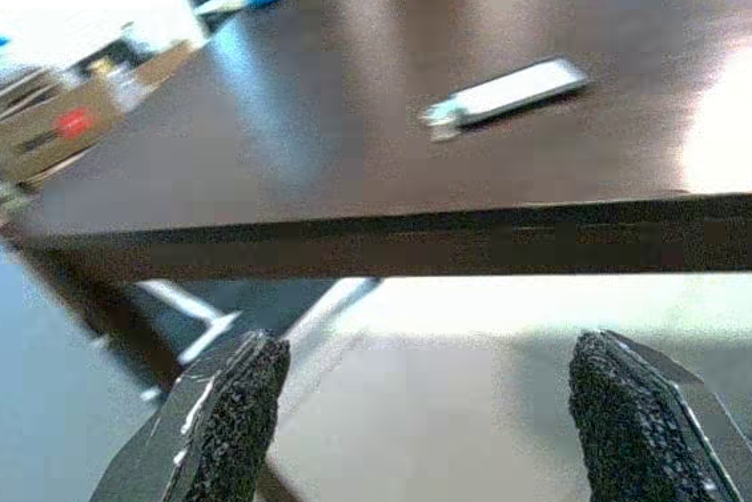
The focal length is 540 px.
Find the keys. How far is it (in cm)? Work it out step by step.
Pixel: (509, 91)
Edge pixels: (428, 125), (578, 68)
Span in the image = sqrt((578 - 428)^2 + (125 - 68)^2) = 160 px
Physical span: about 11.1 cm
Depth = focal length * physical span / span in the image = 540 * 11.1 / 160 = 37.5 cm
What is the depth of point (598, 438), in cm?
9.6
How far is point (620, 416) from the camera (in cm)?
8.7
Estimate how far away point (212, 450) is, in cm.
7.6
